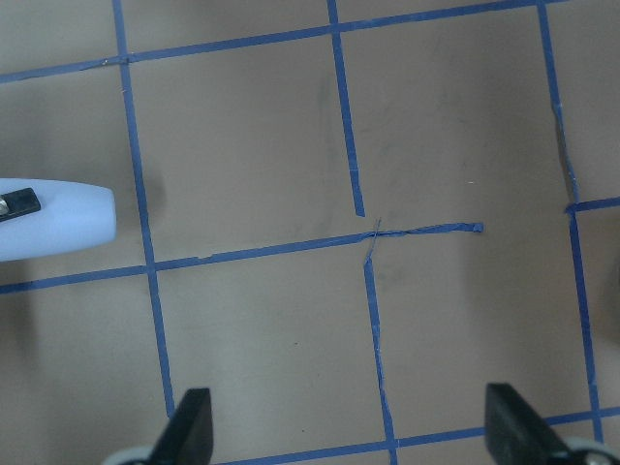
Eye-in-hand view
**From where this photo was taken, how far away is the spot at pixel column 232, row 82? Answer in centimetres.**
The camera is 51.4 cm from the spot at pixel column 232, row 82.

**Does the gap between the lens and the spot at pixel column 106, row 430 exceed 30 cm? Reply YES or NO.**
YES

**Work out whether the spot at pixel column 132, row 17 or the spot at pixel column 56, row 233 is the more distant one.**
The farther one is the spot at pixel column 132, row 17.

